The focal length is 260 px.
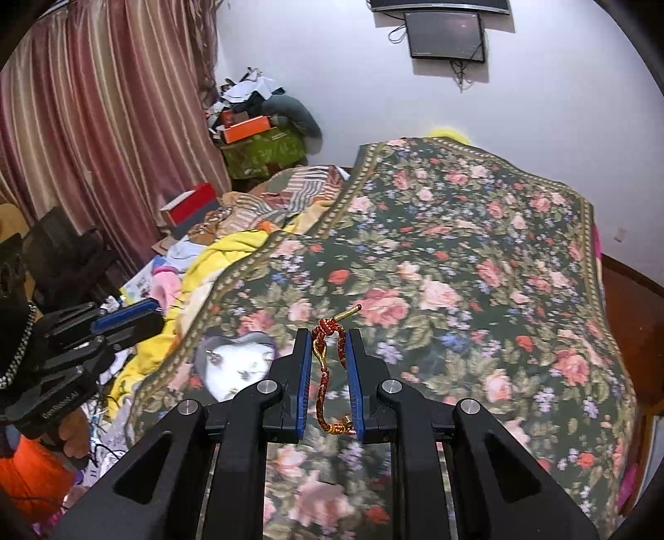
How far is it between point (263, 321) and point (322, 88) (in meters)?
1.633

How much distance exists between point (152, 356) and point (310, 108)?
5.635 feet

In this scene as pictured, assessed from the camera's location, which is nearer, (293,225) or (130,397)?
(130,397)

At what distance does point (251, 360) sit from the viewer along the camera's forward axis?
269 mm

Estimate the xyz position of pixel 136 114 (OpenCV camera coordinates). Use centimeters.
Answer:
(-126.4, -108.5, 112.2)

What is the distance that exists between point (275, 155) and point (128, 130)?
1063 millimetres

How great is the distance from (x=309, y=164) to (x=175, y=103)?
45.19 inches

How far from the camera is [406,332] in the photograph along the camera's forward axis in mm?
267

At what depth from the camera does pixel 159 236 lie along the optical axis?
60.13 inches

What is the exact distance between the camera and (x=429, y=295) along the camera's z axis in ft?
0.983

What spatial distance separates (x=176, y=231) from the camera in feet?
3.546

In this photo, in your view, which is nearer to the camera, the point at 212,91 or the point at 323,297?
the point at 323,297

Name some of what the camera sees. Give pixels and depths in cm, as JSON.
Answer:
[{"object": "red box", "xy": [191, 204], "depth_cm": 109.9}]

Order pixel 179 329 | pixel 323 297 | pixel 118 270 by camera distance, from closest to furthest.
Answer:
1. pixel 323 297
2. pixel 179 329
3. pixel 118 270

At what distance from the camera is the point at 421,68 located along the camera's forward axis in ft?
3.148

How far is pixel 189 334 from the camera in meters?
0.386

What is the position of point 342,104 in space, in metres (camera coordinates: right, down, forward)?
(0.121, -1.084, 1.374)

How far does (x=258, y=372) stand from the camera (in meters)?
0.259
